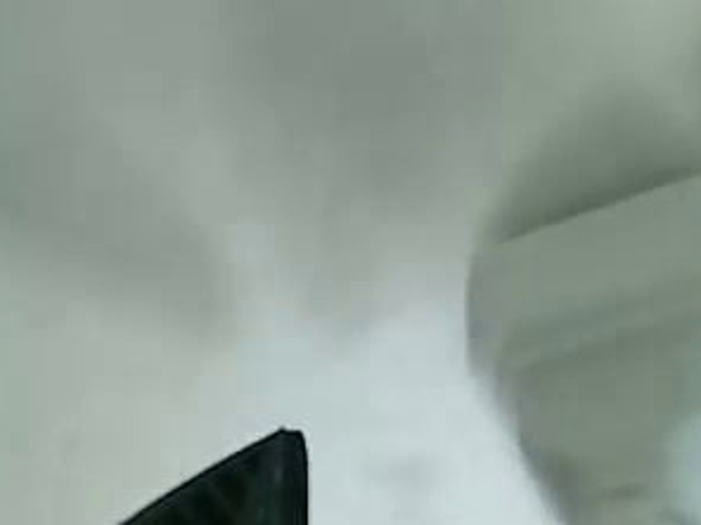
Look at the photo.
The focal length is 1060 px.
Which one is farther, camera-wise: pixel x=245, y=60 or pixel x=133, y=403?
pixel x=133, y=403
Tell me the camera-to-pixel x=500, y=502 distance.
14 centimetres
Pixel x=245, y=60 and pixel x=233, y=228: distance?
2 centimetres
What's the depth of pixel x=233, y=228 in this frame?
12 centimetres
